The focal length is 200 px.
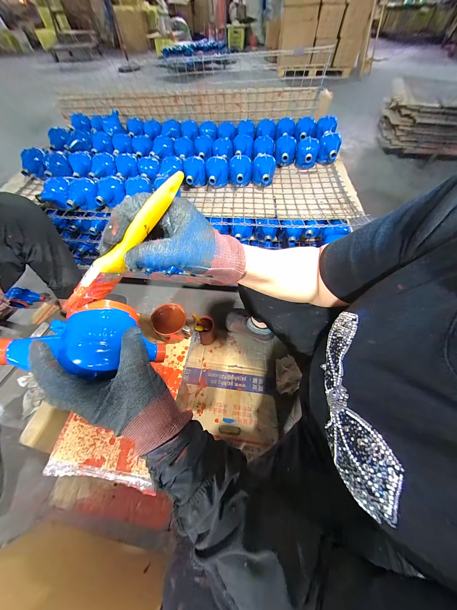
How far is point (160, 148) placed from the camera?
893mm

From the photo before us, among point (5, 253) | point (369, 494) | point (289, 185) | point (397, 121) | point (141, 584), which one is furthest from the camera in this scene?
point (397, 121)

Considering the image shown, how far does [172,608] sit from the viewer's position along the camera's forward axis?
197 millimetres

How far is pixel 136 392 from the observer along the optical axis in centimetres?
19.4

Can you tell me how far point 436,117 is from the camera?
1391 millimetres

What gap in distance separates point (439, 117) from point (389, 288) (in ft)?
6.82

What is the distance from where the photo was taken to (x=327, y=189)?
770 millimetres

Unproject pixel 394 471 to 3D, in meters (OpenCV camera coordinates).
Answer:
(0.125, 0.126, 0.155)

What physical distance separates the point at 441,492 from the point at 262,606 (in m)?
0.16

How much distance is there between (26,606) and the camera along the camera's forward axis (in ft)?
1.16

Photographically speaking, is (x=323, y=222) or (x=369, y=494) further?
(x=323, y=222)

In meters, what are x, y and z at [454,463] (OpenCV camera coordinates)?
(0.145, 0.103, 0.133)

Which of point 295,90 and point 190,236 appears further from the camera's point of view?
point 295,90

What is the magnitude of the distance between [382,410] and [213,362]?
25.74 inches

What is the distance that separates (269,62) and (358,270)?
3.271 ft

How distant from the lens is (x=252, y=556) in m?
0.16

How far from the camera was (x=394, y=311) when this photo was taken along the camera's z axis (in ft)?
0.66

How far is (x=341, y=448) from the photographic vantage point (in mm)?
209

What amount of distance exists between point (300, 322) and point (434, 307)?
26.5cm

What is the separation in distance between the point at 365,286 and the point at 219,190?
702 millimetres

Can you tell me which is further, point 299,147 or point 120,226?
point 299,147

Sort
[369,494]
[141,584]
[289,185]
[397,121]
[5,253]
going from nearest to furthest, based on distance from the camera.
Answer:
[369,494]
[141,584]
[5,253]
[289,185]
[397,121]

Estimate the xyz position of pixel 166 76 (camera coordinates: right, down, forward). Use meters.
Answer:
(-0.273, -0.996, 0.910)
